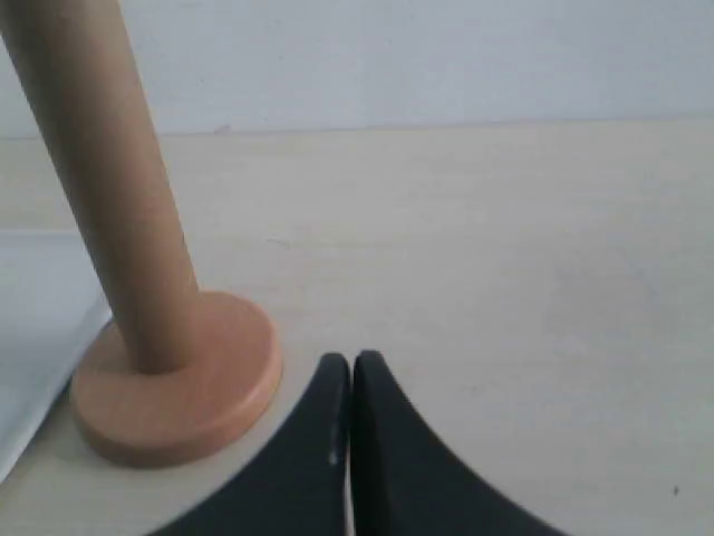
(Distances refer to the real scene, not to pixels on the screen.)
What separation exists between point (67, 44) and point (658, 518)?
1.118 ft

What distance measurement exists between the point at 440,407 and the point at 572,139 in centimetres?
40.7

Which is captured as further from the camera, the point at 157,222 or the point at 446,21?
the point at 446,21

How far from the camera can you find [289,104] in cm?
65.6

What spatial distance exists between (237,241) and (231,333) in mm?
144

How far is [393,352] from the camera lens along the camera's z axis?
0.366 meters

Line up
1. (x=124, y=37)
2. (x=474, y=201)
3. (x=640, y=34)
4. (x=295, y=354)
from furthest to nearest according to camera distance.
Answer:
(x=640, y=34)
(x=474, y=201)
(x=295, y=354)
(x=124, y=37)

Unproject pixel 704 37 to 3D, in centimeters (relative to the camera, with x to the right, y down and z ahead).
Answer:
(37.0, -22.1, 58.8)

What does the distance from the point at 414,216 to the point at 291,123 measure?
24.4cm

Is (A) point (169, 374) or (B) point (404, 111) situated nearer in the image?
(A) point (169, 374)

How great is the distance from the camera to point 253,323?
36.7 cm

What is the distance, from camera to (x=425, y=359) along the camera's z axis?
35.9 centimetres

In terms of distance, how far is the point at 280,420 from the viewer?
326 mm

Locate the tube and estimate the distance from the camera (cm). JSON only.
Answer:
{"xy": [107, 178], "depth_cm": 25.9}

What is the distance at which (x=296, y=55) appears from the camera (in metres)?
0.622

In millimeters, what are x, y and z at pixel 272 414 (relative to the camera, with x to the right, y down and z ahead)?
(-49, 101, 329)

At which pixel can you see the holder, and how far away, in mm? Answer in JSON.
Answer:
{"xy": [179, 391], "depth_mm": 321}

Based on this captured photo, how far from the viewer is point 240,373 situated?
33.2 cm

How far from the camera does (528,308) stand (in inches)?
15.48
